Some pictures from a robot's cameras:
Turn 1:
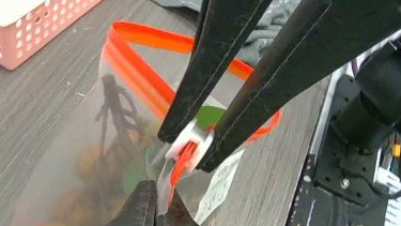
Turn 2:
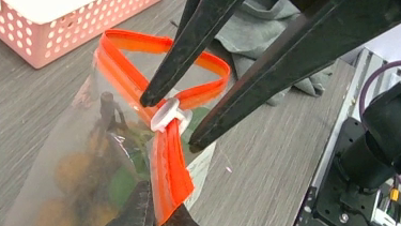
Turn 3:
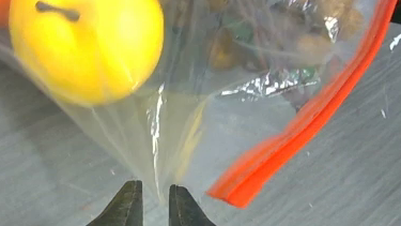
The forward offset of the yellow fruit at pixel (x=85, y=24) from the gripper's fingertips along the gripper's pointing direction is 3 inches.
